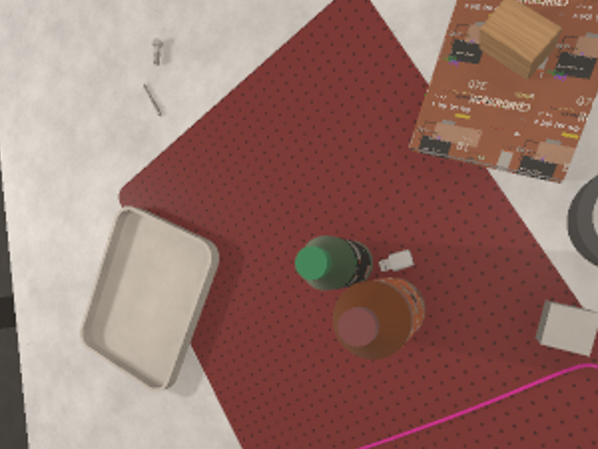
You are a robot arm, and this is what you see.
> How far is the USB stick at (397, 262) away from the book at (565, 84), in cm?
I get 22.3 centimeters.
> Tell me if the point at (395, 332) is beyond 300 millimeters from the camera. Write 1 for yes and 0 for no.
1
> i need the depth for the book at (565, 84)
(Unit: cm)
It's about 44.7 centimeters away.
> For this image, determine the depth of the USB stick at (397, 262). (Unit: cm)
Somewhere near 49.5 centimeters.
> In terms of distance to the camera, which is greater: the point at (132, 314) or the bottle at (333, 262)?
It's the point at (132, 314).
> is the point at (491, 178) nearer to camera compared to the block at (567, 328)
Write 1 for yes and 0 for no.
0
